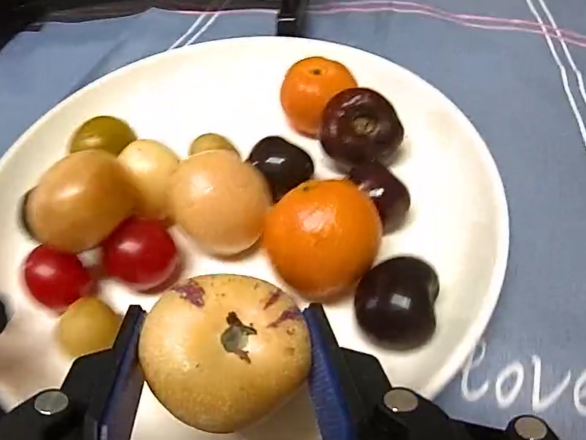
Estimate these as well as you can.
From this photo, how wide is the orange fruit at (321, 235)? Somewhere near 4.3cm.
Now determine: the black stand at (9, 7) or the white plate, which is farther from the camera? The black stand is further away.
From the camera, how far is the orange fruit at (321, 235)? The depth is 15.3cm.
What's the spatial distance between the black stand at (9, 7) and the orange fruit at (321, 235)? Best guess: 47.0cm.
